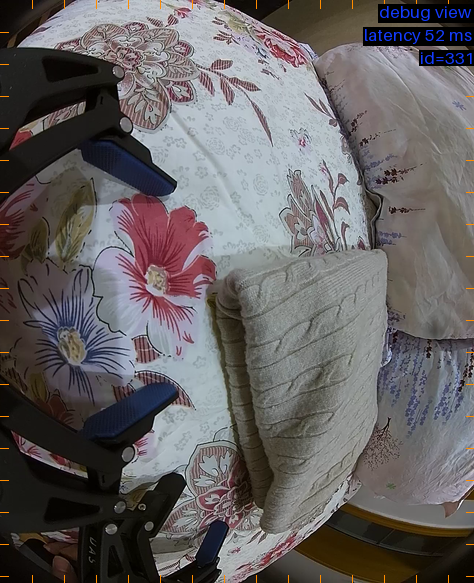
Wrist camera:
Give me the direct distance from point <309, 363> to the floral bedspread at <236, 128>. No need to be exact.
169 mm
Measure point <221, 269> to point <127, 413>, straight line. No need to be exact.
94 mm
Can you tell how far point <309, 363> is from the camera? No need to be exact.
115 mm
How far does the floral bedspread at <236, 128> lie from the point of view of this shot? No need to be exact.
135 mm
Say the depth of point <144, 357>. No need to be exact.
106 mm
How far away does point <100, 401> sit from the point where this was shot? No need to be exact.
90 mm
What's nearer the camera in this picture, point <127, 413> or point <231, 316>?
point <127, 413>
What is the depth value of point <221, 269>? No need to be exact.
132 mm
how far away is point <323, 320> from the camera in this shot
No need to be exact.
112 mm
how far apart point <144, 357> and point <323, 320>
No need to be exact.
96 mm
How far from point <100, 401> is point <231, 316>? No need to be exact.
86 mm
